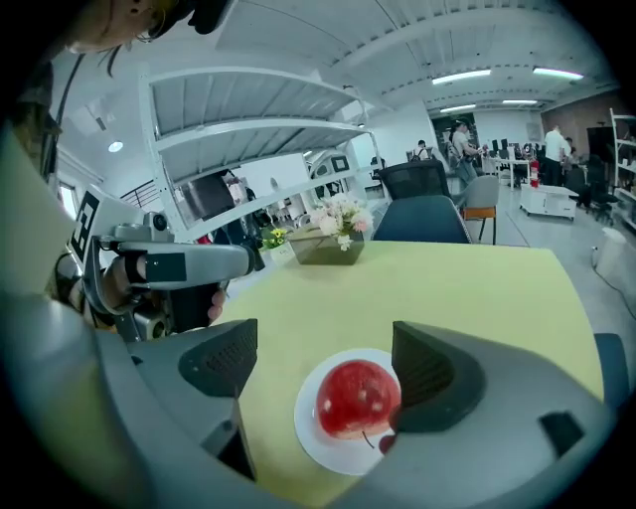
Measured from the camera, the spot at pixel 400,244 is 41.9cm away.
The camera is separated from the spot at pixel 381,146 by 432.1cm.
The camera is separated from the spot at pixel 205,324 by 11.6cm.
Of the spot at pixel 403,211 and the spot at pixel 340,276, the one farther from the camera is the spot at pixel 403,211.
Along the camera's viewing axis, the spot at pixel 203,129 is 47.1cm out.
